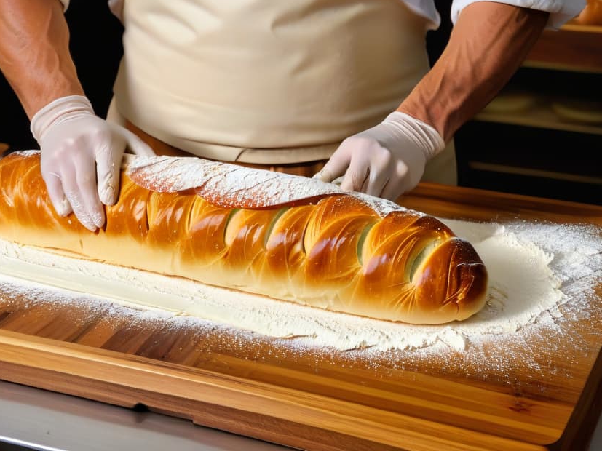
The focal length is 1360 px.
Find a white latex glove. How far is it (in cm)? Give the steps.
Location: (81, 157)
Edges: (67, 97), (98, 227)
Span in pixels = √((98 − 67)² + (227 − 97)²) = 134 px
Physical span ≈ 17.0 cm
Distance from the camera = focal length × physical span ÷ span in pixels = 1360 × 17.0 ÷ 134 = 172.5 cm
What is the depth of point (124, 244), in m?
1.71
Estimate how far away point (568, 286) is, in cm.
165.1
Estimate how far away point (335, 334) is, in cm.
156.8
